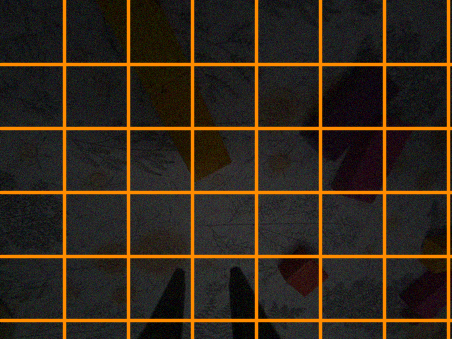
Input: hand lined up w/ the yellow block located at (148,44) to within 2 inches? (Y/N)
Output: N
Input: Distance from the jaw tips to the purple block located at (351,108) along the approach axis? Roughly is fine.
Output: 3 inches
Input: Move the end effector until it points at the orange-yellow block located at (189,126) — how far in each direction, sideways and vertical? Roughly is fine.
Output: Left: 0 inches, up: 2 inches
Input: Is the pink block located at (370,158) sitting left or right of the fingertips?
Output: Right
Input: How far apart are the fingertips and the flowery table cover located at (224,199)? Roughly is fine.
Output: 3 inches
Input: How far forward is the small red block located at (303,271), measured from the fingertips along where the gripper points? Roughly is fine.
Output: 2 inches
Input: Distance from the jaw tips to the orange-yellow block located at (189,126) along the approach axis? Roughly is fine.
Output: 2 inches
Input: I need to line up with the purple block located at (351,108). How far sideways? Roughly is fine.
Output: Right: 4 inches
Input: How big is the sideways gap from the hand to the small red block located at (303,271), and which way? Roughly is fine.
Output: Right: 3 inches
